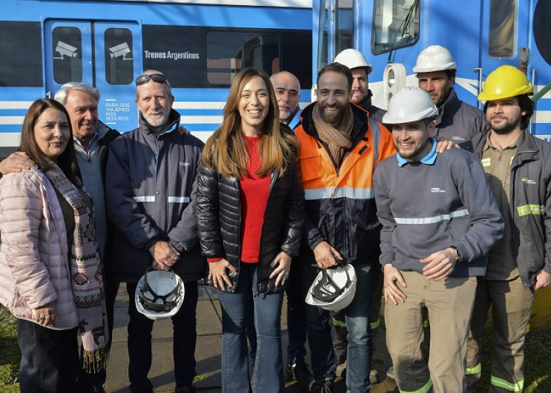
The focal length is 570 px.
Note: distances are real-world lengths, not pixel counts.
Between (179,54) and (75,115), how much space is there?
5273 mm

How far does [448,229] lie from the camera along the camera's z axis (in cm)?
298

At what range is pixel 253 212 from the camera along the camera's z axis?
10.4 feet

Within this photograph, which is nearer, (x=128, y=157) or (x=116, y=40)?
(x=128, y=157)

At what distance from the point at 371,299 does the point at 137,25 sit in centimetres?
620

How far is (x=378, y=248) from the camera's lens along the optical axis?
3.52 m

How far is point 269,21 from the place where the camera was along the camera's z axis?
29.0 feet

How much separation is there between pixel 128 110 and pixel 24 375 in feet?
19.8

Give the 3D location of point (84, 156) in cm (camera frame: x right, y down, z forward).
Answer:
(-119, -25, 355)

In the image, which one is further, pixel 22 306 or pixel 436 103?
pixel 436 103

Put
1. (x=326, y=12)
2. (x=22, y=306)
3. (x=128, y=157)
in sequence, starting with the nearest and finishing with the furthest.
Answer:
(x=22, y=306) < (x=128, y=157) < (x=326, y=12)

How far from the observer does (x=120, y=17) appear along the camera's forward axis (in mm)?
8320

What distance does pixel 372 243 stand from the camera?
342 cm

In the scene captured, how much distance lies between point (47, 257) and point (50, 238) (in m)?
0.10

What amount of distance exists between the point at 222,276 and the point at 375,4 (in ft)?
14.0

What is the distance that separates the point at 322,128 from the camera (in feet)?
11.0

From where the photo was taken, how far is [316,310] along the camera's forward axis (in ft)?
11.6

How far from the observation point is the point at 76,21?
825 centimetres

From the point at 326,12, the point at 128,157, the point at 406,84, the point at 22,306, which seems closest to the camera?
the point at 22,306

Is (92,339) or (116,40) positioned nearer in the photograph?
(92,339)

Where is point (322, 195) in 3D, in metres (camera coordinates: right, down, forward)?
(0.28, -0.01, 3.36)

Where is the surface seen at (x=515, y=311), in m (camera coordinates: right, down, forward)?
(1.39, 0.67, 3.31)

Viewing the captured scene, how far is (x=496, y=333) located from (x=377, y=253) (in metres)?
0.84
